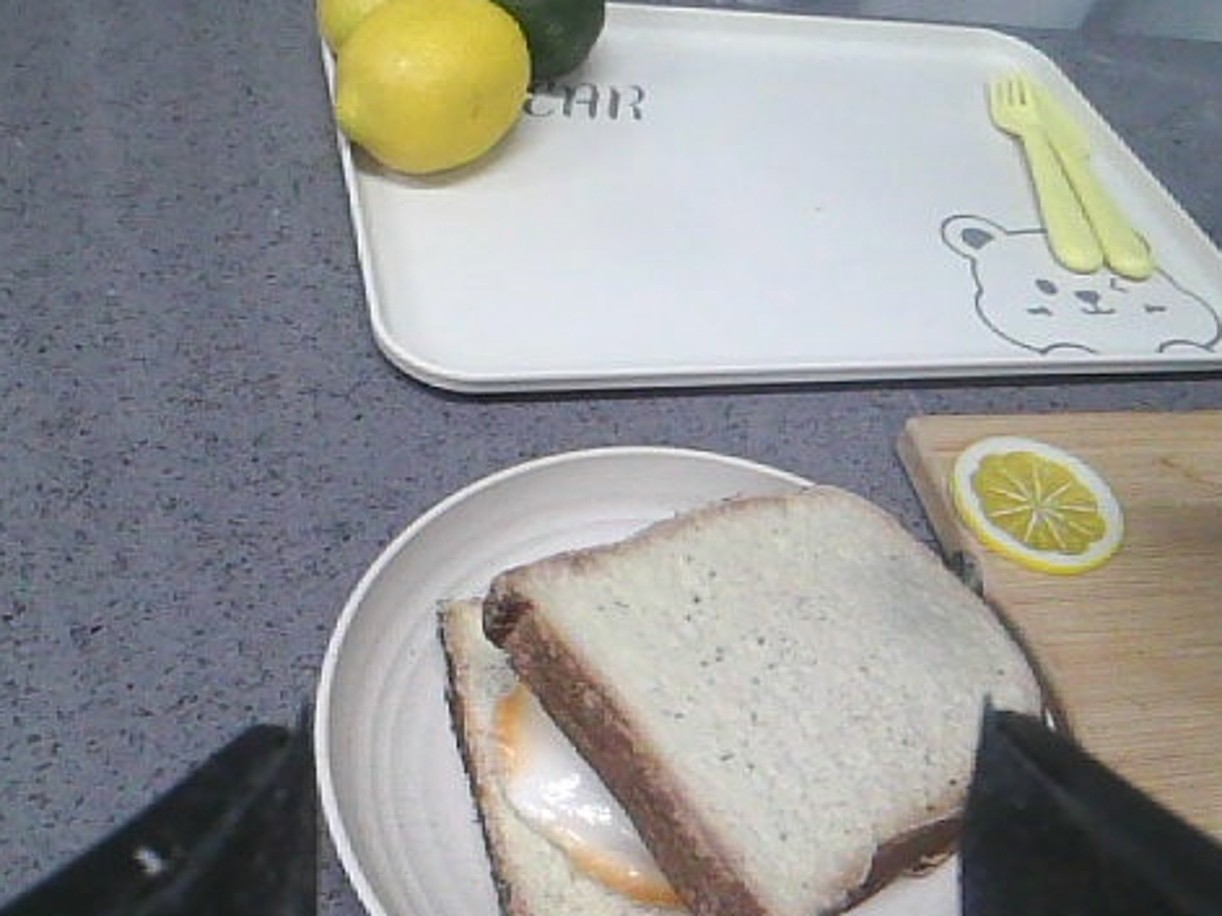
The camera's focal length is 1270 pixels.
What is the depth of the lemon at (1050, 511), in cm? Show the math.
Physical span ~ 6.0 cm
Endpoints: (956, 460), (1117, 548)
Span in pixels = sqrt((1117 - 956)**2 + (548 - 460)**2) = 183 px
Distance = focal length * physical span / span in pixels = 1270 * 6.0 / 183 = 41.6 cm
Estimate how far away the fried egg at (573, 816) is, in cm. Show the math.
Physical span ~ 5.7 cm
Endpoints: (496, 717), (640, 901)
Span in pixels = sqrt((640 - 496)**2 + (901 - 717)**2) = 234 px
Distance = focal length * physical span / span in pixels = 1270 * 5.7 / 234 = 30.9 cm
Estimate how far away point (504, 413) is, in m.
0.433
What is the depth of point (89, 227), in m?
0.457
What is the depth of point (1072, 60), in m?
0.713
